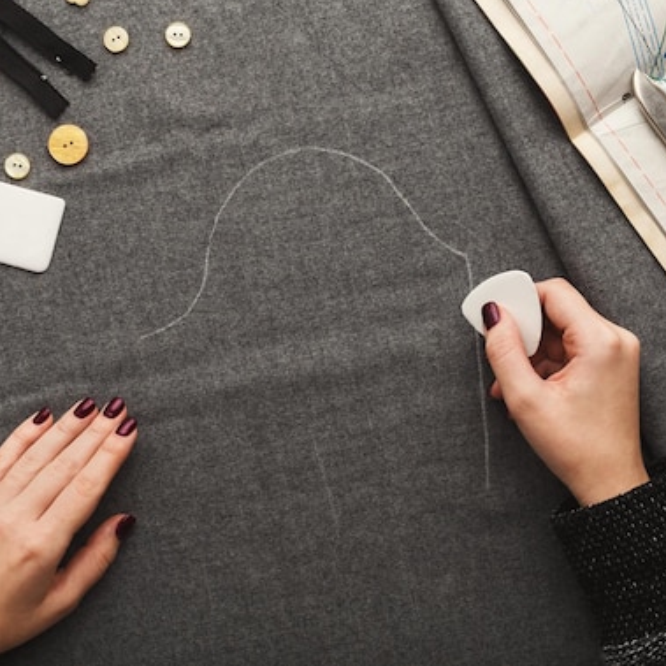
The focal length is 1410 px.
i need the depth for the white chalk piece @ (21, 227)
The distance from the camera to the white chalk piece @ (21, 227) is 77.8 cm.
